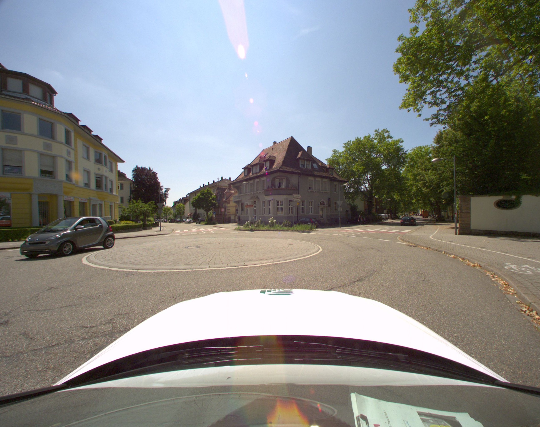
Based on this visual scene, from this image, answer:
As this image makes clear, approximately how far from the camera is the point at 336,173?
161ft

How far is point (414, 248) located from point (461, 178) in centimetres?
1192

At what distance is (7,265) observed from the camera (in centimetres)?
668

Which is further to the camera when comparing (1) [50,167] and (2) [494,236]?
(1) [50,167]

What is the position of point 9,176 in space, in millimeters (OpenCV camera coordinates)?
(-21086, -2817, 16108)

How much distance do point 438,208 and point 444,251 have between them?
1854 inches

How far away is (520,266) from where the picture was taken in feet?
18.2

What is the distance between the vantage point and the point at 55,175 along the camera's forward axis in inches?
873

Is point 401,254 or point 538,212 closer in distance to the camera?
point 401,254

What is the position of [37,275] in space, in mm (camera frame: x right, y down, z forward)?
(-5992, 1586, 5123)

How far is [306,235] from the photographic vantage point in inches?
635

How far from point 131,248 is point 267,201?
22.7 meters

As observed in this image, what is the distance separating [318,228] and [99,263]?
73.5 feet

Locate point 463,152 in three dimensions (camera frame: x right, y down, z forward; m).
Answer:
(14.73, -4.59, 15.72)

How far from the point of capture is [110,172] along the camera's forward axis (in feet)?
106

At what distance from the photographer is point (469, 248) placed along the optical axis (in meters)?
8.59

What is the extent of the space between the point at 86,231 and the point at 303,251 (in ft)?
30.5

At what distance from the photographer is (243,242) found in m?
11.8

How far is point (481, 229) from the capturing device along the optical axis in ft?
45.8

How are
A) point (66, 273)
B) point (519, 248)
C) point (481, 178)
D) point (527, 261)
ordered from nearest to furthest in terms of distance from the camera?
point (66, 273) → point (527, 261) → point (519, 248) → point (481, 178)

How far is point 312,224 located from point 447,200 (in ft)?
54.4

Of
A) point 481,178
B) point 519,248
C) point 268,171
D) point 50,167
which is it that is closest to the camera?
point 519,248

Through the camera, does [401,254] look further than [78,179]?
No
